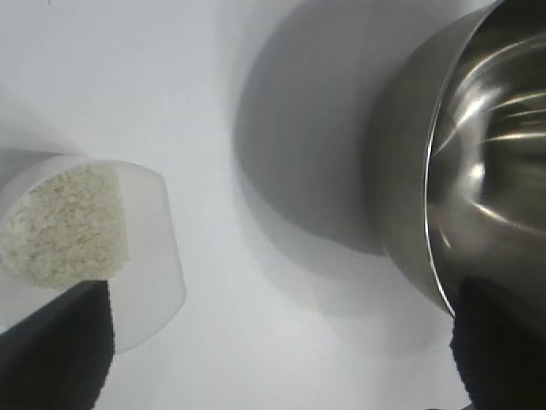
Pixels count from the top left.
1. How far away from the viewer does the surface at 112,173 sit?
9.6 inches
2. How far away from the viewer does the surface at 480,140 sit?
14.8 inches
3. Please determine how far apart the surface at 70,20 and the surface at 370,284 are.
10.2 inches
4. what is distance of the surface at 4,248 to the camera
9.2 inches
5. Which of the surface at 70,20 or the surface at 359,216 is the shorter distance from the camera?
the surface at 70,20
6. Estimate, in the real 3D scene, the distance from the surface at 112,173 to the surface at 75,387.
5.9 inches
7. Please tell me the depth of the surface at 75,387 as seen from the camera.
4.2 inches
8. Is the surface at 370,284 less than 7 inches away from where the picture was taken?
no
